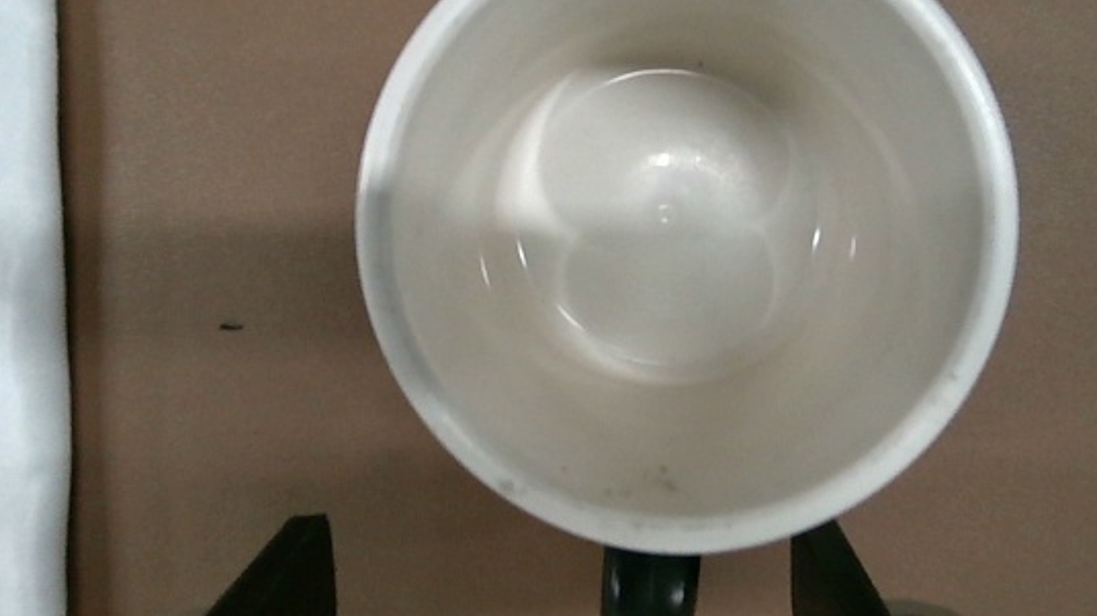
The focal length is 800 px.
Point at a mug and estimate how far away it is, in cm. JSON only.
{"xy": [688, 211], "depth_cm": 19.7}
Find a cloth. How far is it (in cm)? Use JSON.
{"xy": [11, 369], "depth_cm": 20.5}
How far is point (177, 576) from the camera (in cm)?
21.4
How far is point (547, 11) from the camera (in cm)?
14.2
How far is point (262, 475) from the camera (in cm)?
21.2
